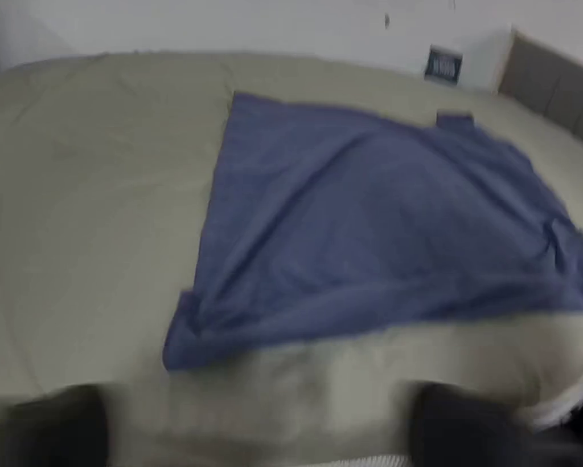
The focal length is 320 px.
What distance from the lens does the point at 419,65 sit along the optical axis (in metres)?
1.19

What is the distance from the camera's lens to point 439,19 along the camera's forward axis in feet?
3.48

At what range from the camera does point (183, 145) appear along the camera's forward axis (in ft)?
1.54

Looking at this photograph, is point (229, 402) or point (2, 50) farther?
point (2, 50)

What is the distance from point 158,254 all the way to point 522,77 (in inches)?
56.16

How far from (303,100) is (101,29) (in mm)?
858

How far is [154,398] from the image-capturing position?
0.20m

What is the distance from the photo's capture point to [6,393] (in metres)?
0.17

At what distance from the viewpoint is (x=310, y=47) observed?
3.585 feet

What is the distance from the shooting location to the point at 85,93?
643 millimetres

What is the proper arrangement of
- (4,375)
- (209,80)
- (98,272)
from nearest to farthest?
1. (4,375)
2. (98,272)
3. (209,80)

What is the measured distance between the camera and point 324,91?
0.79 metres

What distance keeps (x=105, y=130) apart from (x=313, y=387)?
52.7 cm

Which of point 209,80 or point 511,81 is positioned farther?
point 511,81

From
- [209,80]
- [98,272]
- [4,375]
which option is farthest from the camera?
[209,80]

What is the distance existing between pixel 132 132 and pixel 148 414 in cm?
46.2

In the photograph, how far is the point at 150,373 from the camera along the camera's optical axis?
0.709 feet

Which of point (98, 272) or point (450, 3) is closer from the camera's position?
point (98, 272)

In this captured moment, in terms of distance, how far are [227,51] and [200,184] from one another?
0.90 meters

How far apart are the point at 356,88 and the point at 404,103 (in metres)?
0.14

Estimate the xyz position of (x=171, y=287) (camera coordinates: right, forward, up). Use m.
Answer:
(-0.110, 0.279, -0.049)

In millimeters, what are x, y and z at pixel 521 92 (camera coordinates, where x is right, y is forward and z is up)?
(931, 1016, 557)

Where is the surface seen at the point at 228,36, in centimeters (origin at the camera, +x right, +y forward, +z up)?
(-21.5, 101.8, 71.6)
